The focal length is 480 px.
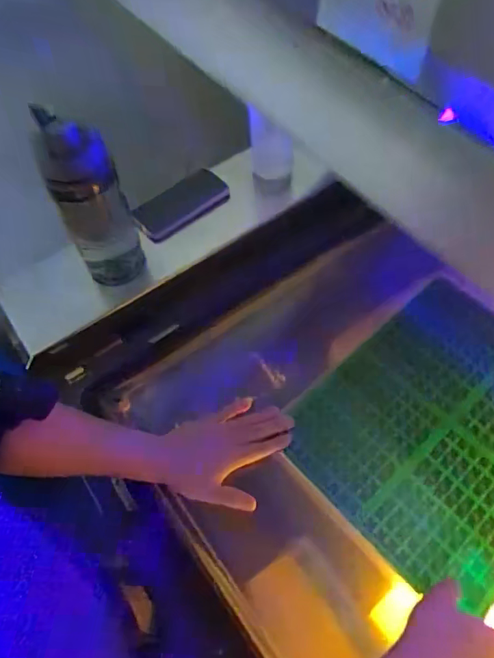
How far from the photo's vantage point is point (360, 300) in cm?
84.9

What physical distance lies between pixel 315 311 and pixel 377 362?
0.216 metres

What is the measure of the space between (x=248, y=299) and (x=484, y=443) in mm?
375

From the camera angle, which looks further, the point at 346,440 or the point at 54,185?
the point at 346,440

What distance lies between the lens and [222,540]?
72.3cm

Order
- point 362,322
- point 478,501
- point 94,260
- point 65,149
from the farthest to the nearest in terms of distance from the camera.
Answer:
point 362,322
point 94,260
point 478,501
point 65,149

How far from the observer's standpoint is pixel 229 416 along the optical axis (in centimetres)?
62.9

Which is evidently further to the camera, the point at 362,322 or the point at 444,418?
the point at 362,322

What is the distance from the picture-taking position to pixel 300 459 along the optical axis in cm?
61.5

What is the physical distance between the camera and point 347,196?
740mm

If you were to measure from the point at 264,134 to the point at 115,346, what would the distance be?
0.428 meters

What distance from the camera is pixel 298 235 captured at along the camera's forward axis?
0.751m

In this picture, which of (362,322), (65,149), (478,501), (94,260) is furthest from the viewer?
(362,322)

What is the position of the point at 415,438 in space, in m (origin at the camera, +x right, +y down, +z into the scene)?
(0.221, 0.143, 0.628)

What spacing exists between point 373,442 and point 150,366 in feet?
1.081

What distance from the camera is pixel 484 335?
0.685 metres

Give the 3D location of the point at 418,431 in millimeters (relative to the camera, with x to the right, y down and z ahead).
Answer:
(226, 135, 632)

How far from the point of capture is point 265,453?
605mm

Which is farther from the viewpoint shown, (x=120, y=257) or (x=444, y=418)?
(x=120, y=257)

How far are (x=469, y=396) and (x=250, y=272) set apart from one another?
361 mm

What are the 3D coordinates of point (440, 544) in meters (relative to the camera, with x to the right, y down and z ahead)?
(0.227, 0.253, 0.560)

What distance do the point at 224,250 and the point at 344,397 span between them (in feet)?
0.949

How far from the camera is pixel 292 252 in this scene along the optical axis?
29.56 inches
